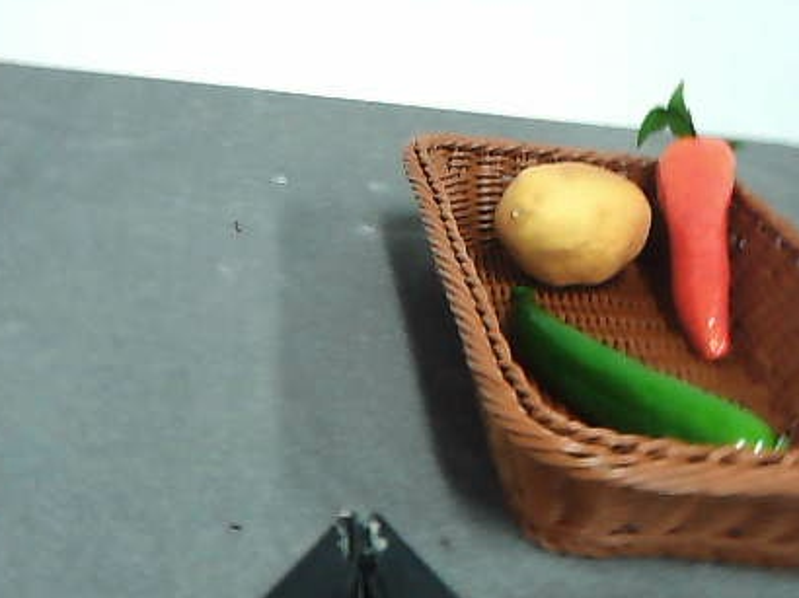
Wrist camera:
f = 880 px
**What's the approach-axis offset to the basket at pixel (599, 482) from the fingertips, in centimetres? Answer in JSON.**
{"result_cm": 11.6}

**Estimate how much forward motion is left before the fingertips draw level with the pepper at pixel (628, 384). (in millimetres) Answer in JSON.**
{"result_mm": 203}

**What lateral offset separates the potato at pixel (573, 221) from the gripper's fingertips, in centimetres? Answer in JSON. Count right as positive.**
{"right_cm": 10.2}

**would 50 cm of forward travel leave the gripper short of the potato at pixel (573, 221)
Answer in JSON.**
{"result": false}

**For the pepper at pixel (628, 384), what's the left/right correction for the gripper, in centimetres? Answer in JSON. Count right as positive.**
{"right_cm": 10.3}

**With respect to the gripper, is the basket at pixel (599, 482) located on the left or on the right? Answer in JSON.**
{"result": "right"}

